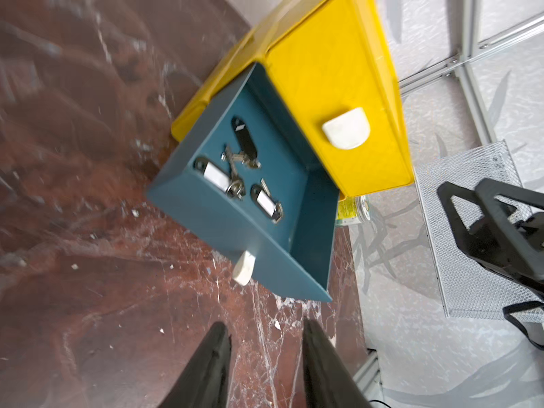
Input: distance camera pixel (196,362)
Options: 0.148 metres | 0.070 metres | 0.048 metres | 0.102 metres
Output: 0.070 metres
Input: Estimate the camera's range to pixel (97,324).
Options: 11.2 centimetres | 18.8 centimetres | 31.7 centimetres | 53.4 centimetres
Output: 18.8 centimetres
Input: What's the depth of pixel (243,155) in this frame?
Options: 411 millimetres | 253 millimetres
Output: 253 millimetres
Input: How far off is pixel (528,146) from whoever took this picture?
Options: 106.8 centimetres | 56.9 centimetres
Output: 56.9 centimetres
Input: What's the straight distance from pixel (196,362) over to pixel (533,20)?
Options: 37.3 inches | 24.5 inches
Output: 37.3 inches
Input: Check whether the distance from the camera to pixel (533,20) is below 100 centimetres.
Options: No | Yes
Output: Yes
